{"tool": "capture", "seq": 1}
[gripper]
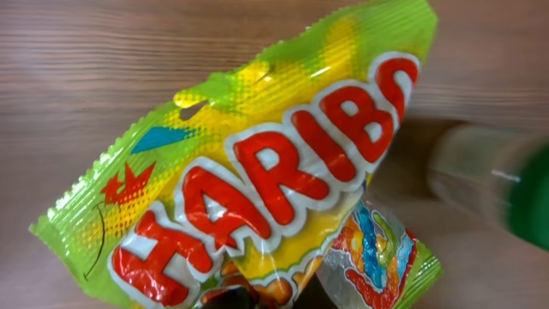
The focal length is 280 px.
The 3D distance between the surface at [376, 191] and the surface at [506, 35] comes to 16 cm.
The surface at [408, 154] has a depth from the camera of 23 cm.
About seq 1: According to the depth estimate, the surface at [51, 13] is 16 cm from the camera.
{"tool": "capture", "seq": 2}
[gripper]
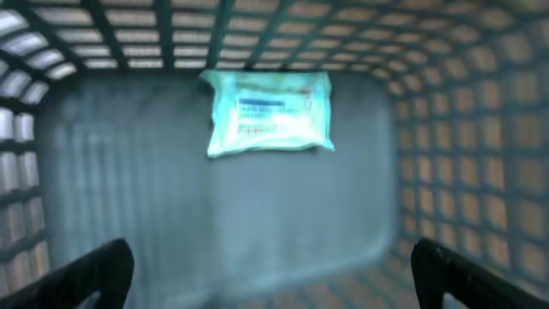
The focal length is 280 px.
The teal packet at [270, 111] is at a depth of 27 cm.
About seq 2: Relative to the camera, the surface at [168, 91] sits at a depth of 26 cm.
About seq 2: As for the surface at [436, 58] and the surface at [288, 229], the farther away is the surface at [288, 229].
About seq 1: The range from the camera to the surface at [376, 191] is 23 cm.
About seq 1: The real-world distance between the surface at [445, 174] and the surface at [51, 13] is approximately 28 cm.
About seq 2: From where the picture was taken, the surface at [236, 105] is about 26 cm away.
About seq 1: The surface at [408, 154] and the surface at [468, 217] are 10 cm apart.
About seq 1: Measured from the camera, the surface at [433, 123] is 22 cm away.
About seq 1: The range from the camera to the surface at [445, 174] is 21 cm.
